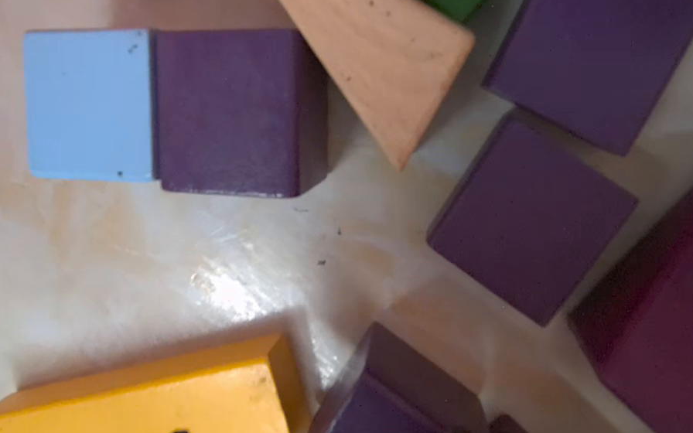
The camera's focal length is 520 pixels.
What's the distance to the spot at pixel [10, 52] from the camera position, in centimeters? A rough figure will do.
13
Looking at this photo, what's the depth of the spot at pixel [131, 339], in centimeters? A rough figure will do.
14
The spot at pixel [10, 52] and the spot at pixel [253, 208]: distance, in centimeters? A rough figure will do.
8
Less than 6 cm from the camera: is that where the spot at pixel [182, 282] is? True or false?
False
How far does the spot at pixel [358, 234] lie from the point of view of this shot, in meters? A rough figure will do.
0.13
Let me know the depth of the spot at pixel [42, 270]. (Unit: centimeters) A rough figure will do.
14
